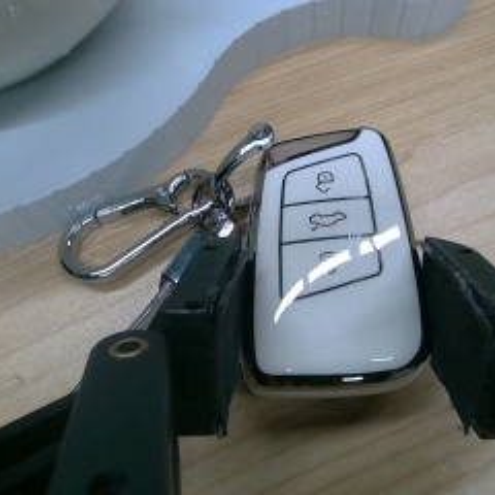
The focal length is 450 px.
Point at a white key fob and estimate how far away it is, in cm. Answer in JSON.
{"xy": [333, 345], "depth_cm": 8.2}
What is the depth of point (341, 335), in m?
0.083
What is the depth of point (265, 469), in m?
0.098
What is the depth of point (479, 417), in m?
0.073
